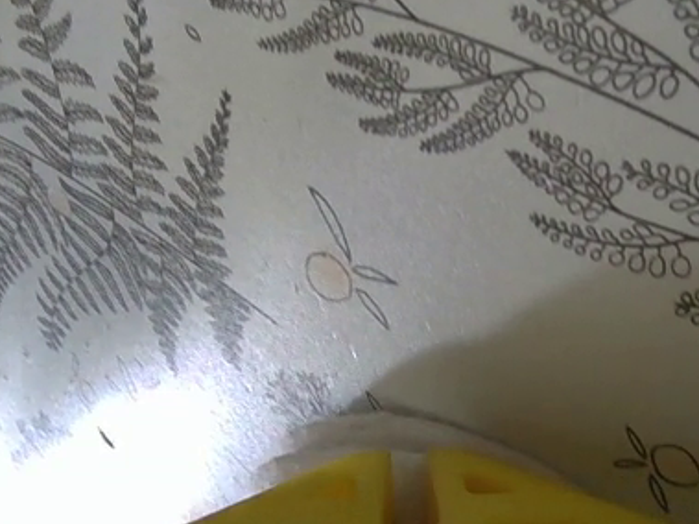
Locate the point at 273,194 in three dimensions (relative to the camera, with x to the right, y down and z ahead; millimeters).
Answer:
(-11, -10, 108)

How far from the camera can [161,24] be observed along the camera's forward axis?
109mm

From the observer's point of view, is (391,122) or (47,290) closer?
(391,122)

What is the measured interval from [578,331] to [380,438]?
39mm

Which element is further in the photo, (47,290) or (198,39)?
(47,290)

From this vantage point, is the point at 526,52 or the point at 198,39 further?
the point at 198,39

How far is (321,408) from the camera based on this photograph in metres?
0.12

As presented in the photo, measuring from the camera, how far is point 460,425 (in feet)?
0.34

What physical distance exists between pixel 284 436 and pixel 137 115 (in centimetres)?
6.0

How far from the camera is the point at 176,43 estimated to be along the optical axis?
0.355 feet

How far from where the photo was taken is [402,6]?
82 millimetres

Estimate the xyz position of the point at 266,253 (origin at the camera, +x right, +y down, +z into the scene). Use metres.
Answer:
(-0.013, -0.001, 0.114)

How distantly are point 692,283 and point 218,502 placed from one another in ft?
0.36

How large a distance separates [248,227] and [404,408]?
37mm

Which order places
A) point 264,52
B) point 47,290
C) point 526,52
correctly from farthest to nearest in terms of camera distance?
point 47,290 > point 264,52 > point 526,52

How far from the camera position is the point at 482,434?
0.330ft

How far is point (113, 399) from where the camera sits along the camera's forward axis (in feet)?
0.53

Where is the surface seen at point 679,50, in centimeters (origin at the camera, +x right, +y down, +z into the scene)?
(3.2, -2.0, 6.6)

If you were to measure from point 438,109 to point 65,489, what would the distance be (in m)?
0.16

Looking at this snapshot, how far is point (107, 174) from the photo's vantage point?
132mm

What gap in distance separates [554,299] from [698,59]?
1.27 inches

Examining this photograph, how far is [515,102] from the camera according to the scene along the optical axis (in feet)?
0.26

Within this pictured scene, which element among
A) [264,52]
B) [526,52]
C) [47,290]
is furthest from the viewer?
[47,290]
